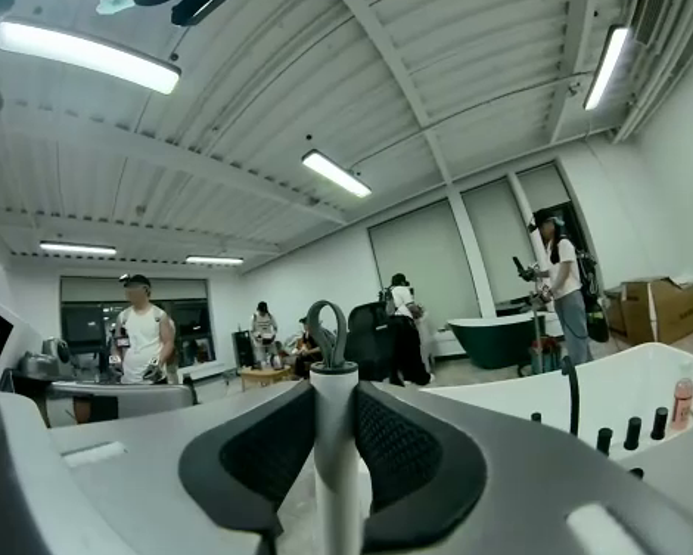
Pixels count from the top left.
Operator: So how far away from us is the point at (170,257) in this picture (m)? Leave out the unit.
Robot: 3.94
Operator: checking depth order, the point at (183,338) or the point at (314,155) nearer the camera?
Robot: point at (314,155)
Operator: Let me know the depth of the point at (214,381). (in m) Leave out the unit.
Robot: 4.13
